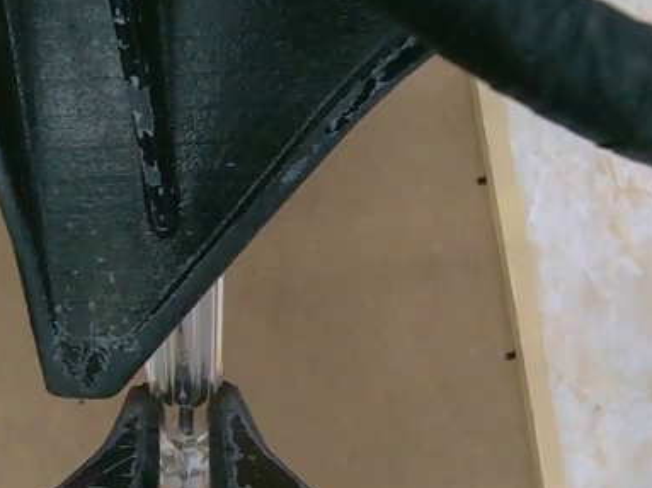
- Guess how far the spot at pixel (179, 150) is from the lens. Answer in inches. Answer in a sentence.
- It's roughly 3.9 inches from the lens.
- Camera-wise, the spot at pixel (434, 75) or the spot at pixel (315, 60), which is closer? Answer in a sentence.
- I'd say the spot at pixel (315, 60).
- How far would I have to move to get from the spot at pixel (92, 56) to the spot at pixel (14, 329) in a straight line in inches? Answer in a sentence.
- It comes to 10.8 inches.
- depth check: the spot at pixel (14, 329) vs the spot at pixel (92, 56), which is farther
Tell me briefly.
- The spot at pixel (14, 329).
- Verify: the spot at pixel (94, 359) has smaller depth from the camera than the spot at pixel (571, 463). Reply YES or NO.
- YES
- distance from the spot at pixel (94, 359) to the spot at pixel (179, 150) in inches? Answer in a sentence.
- The distance is about 1.4 inches.
